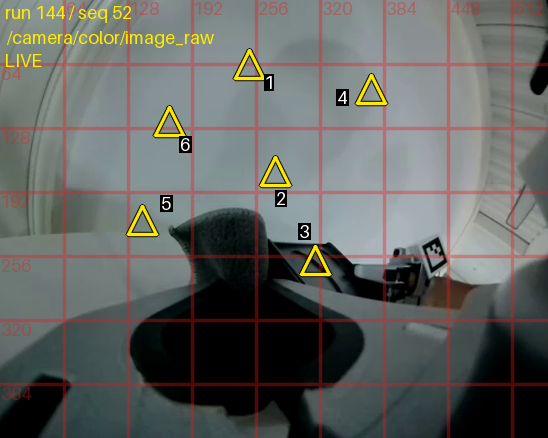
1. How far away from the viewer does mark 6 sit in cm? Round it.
roughly 18 cm
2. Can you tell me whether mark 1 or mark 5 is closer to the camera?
mark 1
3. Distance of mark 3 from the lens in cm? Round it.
roughly 25 cm
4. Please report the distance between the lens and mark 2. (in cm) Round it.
roughly 29 cm
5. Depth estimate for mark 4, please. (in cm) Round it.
roughly 26 cm
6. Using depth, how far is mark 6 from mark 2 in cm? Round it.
roughly 19 cm
